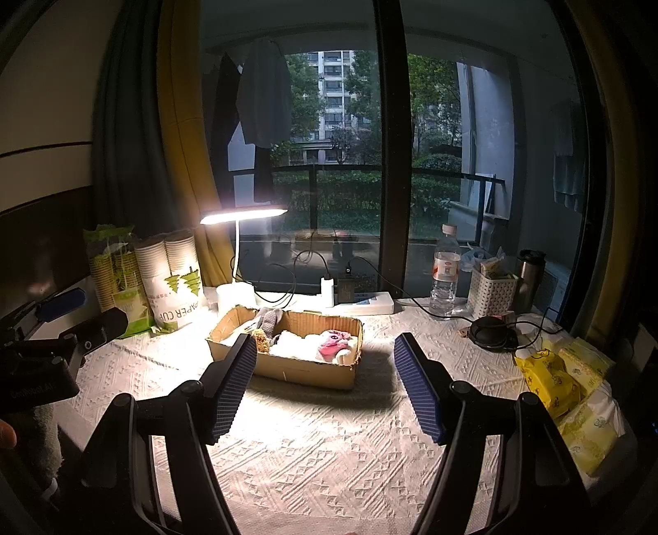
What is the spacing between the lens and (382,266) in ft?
2.333

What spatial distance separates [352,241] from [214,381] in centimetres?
71.5

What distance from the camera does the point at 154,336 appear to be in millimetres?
473

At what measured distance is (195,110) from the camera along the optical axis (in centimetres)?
47.4

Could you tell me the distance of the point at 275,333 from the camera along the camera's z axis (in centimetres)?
50.1

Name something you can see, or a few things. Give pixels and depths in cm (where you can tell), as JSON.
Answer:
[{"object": "open cardboard box", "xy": [304, 371], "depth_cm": 36.7}, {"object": "brown plush toy", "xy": [260, 341]}, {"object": "power strip", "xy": [366, 302], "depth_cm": 60.9}]

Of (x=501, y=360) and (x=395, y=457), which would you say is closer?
(x=395, y=457)

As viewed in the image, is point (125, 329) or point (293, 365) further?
point (293, 365)

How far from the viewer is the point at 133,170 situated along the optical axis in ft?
1.647

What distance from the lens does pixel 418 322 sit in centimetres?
55.9

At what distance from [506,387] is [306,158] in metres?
0.762

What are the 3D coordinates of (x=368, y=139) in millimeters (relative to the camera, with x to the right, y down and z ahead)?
(122, -371, 653)

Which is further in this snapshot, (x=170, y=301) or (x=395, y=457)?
(x=170, y=301)

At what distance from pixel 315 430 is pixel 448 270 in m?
0.412

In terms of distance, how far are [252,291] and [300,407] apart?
1.050 feet

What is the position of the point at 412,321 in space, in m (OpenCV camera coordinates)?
(0.205, 0.124, 0.564)

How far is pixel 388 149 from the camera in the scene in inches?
23.09

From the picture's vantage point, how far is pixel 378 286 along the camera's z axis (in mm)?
744
